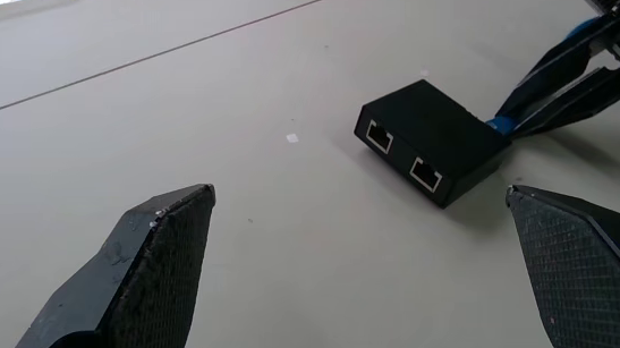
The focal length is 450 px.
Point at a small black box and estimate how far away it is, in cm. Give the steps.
Pixel: (415, 127)
Edge pixels: (383, 97), (482, 180)
Apparent span = √((482 - 383)² + (180 - 97)²) = 129 px
True span ≈ 5.9 cm
Distance from the camera = focal length · true span / apparent span = 450 · 5.9 / 129 = 20.6 cm
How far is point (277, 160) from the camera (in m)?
0.20
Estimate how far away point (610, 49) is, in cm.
21.8
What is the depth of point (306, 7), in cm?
28.5
